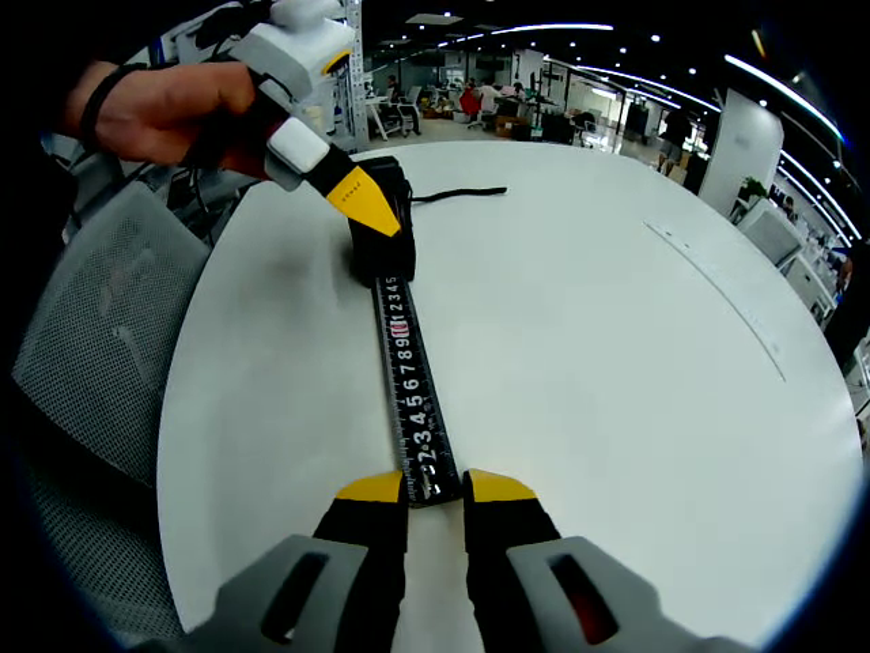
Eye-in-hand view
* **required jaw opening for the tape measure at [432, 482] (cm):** 2.3
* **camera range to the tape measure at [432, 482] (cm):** 10.7
